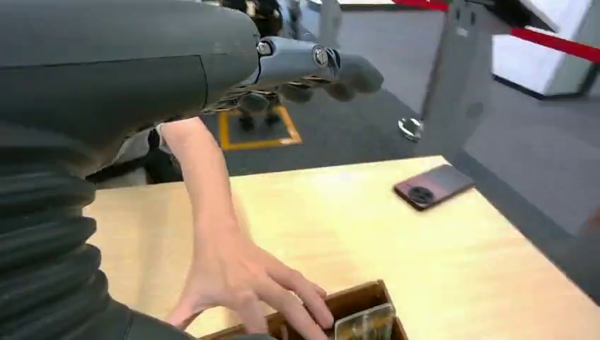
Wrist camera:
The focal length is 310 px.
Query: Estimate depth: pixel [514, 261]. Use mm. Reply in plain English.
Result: In camera coordinates, pixel [514, 261] has a depth of 443 millimetres.
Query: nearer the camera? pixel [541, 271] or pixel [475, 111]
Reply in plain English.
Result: Looking at pixel [541, 271] and pixel [475, 111], what sits nearer the lens is pixel [541, 271].
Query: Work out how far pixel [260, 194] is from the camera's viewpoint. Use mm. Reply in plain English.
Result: From where the picture was taken, pixel [260, 194] is about 565 millimetres away.
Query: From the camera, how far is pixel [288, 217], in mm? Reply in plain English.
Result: Relative to the camera, pixel [288, 217] sits at a depth of 520 millimetres.
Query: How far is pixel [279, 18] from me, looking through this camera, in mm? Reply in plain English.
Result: The camera's distance to pixel [279, 18] comes out to 1921 millimetres.
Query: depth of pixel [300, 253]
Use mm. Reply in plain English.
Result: The range from the camera to pixel [300, 253] is 463 millimetres.
